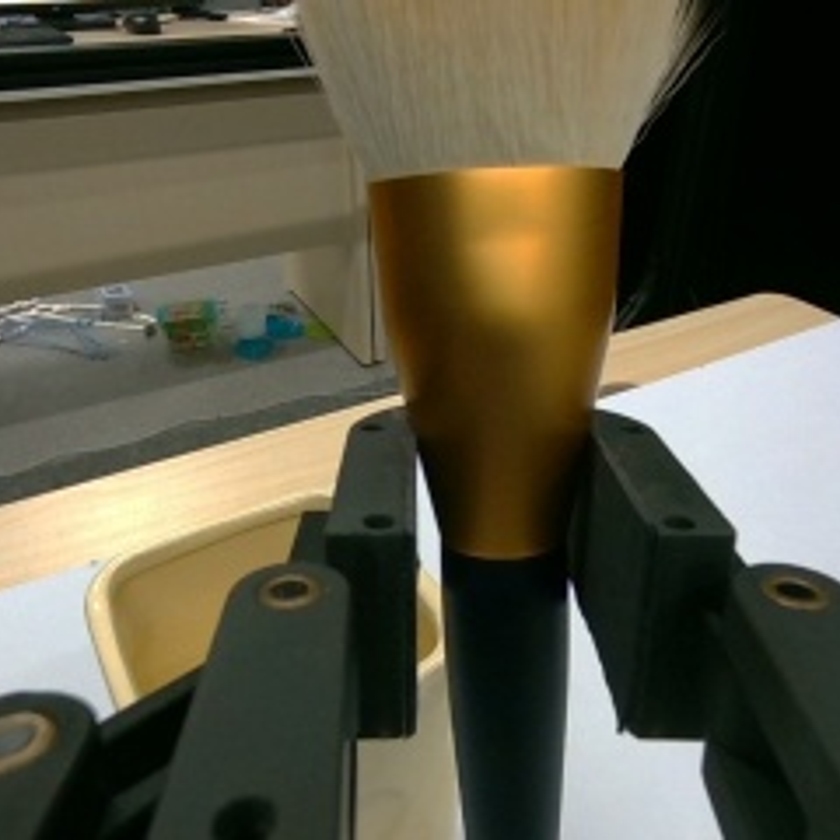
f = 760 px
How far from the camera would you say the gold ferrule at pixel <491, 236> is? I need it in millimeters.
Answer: 74 mm.
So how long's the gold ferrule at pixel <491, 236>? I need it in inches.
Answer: 1.7 in.
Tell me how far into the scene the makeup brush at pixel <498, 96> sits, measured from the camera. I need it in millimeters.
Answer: 71 mm.
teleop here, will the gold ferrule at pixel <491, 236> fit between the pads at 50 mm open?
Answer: Yes.
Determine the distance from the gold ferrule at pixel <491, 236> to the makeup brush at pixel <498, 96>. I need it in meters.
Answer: 0.013 m.
